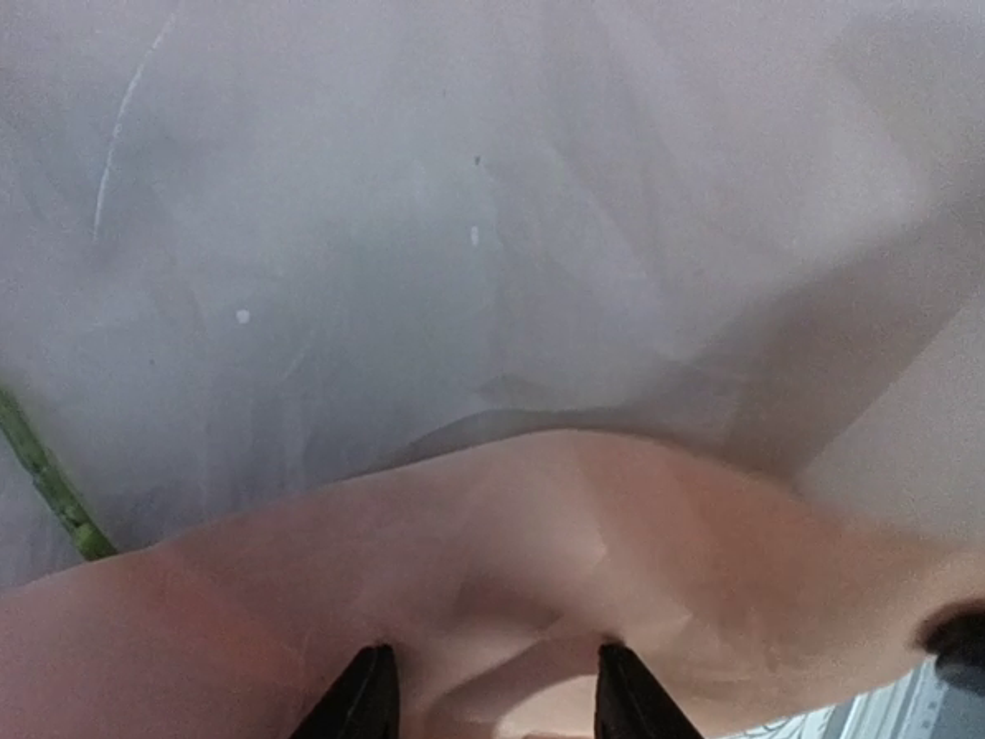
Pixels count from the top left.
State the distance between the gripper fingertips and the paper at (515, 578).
1.9 cm
